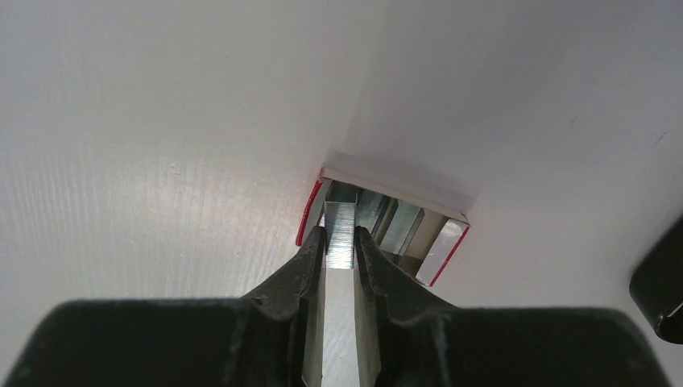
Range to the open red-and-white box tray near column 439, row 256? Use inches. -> 6.5
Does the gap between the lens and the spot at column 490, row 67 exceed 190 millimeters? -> no
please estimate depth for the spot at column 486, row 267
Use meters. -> 0.169
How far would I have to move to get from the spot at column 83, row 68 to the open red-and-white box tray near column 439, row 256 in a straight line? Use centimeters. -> 17.1
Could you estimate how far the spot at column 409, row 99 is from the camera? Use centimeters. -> 13.4
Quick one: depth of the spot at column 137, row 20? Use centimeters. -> 12.6
